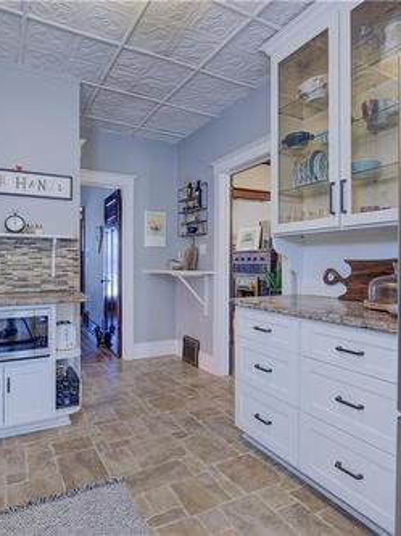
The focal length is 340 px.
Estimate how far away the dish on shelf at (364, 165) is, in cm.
180.4
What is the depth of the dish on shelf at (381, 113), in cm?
176.9
